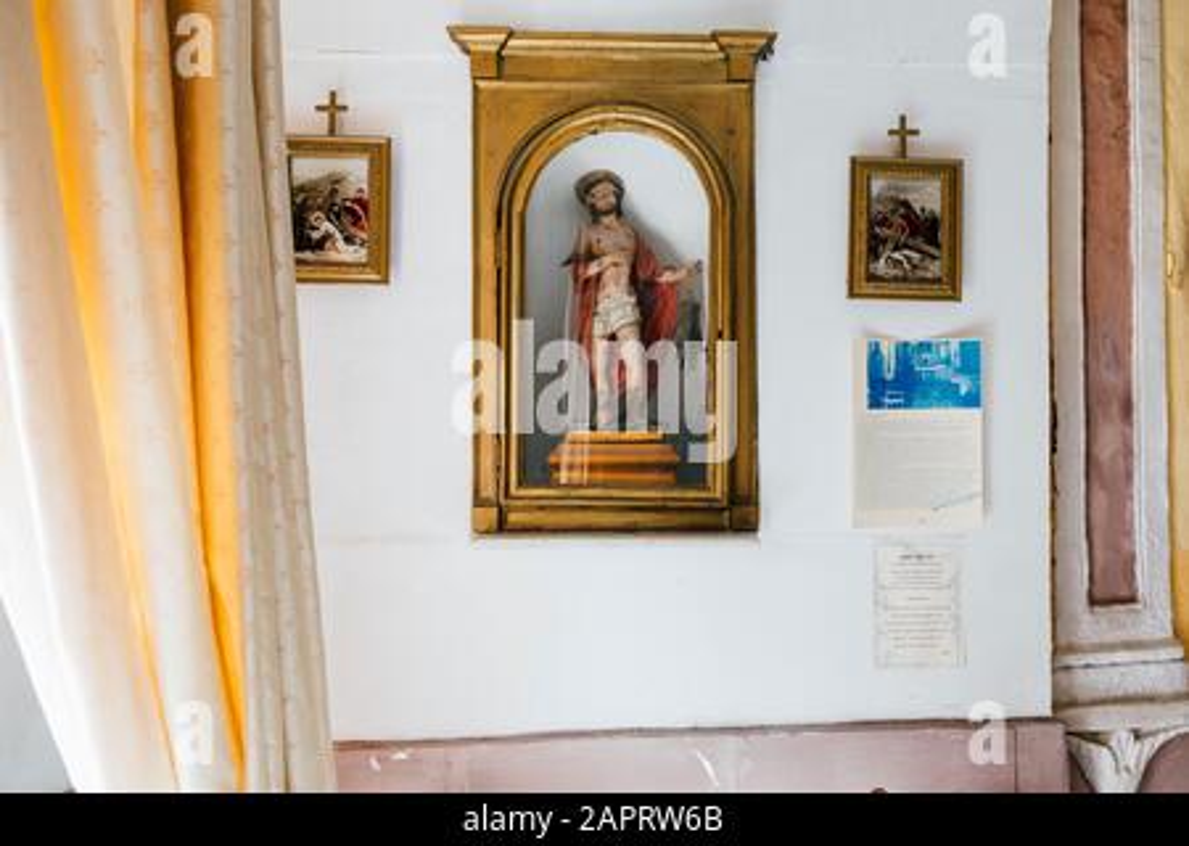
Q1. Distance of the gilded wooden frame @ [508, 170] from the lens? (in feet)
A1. Roughly 8.5 feet from the viewpoint.

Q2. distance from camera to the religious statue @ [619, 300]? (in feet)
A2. Depth: 8.5 feet.

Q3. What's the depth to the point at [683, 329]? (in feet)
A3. Approximately 8.6 feet.

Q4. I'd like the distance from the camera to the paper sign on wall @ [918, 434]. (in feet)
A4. Looks like 8.6 feet.

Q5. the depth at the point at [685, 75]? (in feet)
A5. 8.5 feet from the camera.

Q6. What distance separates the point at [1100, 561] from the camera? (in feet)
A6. 9.1 feet or so.

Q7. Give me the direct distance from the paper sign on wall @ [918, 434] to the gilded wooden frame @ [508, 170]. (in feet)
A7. Somewhere around 2.5 feet.

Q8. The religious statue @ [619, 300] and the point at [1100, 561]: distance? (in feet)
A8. The distance is about 3.0 feet.

